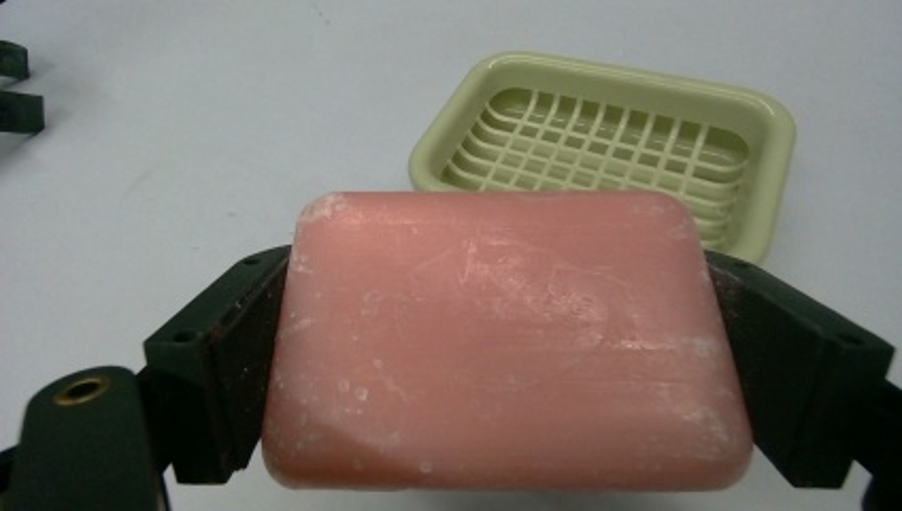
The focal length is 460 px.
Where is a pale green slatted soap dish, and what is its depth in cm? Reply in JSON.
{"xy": [552, 122], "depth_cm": 19.9}
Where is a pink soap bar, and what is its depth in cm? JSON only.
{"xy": [503, 358], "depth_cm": 7.1}
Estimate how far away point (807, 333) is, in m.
0.065
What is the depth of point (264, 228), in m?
0.213
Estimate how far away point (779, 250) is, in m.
0.165
